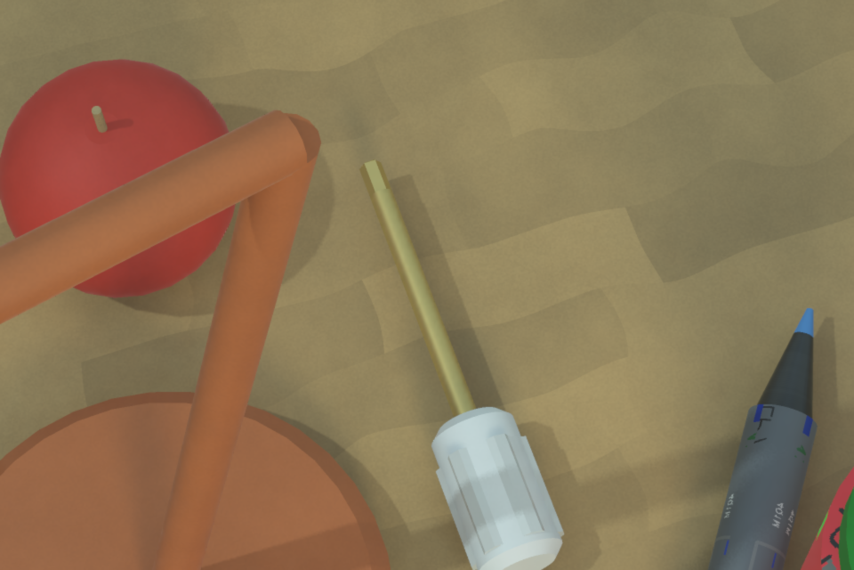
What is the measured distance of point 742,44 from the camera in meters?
0.663

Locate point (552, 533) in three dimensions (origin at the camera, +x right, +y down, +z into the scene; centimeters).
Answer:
(3.3, 6.4, 58.6)

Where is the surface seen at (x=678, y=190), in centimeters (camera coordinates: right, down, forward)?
(7.2, -2.7, 64.5)

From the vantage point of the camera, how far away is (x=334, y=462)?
1.971 feet

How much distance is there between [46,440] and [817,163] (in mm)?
232

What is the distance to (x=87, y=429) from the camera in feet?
1.973

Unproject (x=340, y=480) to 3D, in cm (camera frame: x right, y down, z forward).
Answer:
(-2.3, 5.2, 59.6)

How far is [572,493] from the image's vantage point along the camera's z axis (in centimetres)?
61.0

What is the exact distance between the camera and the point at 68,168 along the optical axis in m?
0.587

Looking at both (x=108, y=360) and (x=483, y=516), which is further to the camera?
(x=108, y=360)

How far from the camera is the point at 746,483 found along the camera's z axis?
0.592 metres

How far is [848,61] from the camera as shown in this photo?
660 mm

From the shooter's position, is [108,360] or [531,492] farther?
[108,360]

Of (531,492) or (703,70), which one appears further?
(703,70)

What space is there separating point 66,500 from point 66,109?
103mm

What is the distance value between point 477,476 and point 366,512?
1.23 inches

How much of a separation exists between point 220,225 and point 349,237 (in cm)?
4.7

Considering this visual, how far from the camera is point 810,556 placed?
1.645 ft

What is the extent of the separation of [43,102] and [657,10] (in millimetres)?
187

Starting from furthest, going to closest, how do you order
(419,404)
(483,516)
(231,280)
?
(419,404)
(483,516)
(231,280)

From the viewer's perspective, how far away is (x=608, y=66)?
66.1 centimetres

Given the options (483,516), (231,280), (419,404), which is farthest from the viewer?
(419,404)

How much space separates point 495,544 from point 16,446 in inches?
5.44
